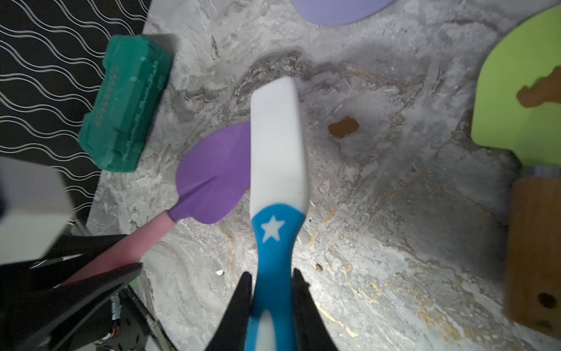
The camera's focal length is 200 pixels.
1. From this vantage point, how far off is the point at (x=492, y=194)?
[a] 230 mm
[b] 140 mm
b
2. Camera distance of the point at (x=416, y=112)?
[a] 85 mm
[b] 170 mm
b
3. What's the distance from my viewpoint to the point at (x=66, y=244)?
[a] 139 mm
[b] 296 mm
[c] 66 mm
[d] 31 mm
a
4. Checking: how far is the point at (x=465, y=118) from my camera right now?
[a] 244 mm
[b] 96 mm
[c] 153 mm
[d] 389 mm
c
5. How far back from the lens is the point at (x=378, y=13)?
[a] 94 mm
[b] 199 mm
b
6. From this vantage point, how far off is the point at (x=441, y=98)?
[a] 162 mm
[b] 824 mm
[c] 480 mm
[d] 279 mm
a
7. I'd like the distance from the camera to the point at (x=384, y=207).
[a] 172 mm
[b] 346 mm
a
